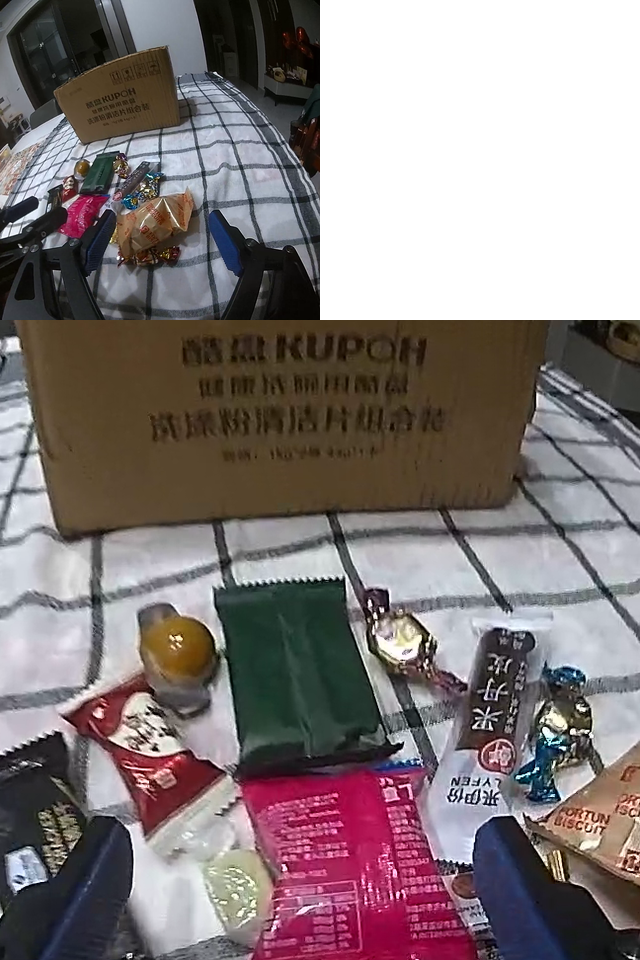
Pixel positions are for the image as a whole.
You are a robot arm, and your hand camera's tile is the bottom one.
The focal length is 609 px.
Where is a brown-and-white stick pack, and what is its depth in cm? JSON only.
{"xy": [493, 728], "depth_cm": 18.7}
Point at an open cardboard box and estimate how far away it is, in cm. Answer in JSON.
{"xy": [285, 362], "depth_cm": 22.8}
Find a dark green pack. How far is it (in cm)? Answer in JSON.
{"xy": [299, 682], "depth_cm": 20.5}
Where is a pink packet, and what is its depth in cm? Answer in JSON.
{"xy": [354, 881], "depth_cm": 14.2}
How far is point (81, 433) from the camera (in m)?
0.236
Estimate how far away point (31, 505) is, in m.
0.299
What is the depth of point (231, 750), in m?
0.197
